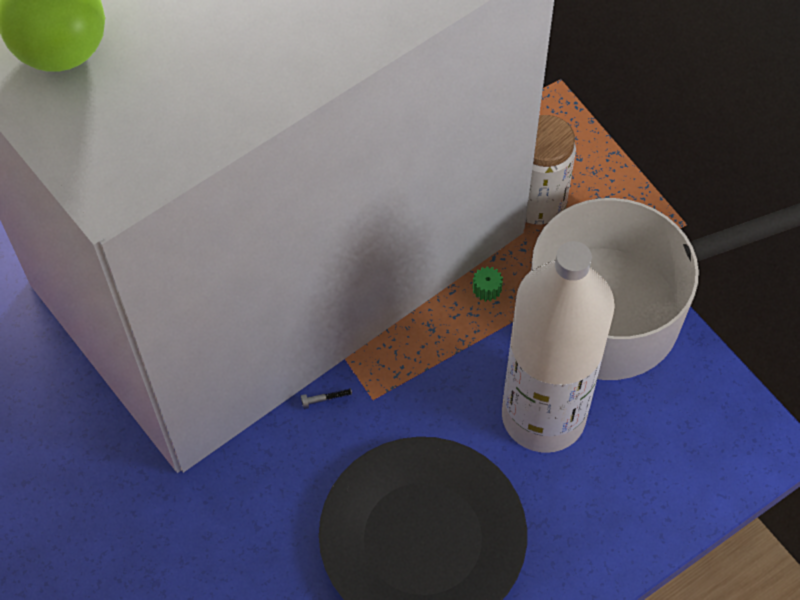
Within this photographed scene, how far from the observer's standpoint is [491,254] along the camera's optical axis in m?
1.553

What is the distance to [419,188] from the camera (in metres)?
1.327

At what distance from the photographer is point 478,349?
1497 mm

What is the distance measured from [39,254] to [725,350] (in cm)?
71.7

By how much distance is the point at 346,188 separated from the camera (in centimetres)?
123.5

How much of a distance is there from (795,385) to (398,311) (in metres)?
0.777

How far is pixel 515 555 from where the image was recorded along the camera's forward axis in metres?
1.363

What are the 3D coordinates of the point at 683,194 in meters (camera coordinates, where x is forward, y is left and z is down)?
(2.001, -0.406, -0.151)

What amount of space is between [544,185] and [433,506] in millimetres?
366

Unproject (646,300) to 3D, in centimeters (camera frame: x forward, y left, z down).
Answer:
(152.0, -26.8, 0.1)

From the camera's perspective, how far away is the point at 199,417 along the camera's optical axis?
1363 mm

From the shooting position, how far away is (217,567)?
1.377 meters

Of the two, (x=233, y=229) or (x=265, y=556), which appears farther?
(x=265, y=556)

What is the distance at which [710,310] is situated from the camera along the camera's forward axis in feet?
6.930

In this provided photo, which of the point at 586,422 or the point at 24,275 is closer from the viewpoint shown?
the point at 586,422

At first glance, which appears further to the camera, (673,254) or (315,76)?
(673,254)

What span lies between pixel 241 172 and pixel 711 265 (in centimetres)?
109.8
